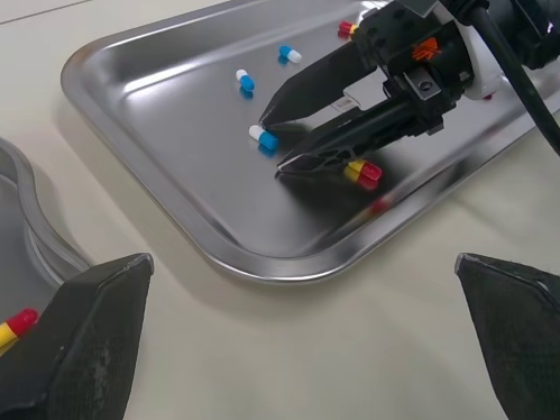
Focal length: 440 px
At what distance from the camera does the spot at pixel <233, 375> appear? Give it in cm. Number only. 16.9
Is the spot at pixel <152, 52> or the spot at pixel <1, 338> the nearer one? spot at pixel <1, 338>
What's the depth to the spot at pixel <478, 164>? Give it in cm. Number only. 23.4
Estimate the distance between the camera and the spot at pixel <214, 145>. Give it in cm. Number only. 25.5
How far does the camera sit from the spot at pixel <479, 89>? Give it in cm. Number only. 21.4
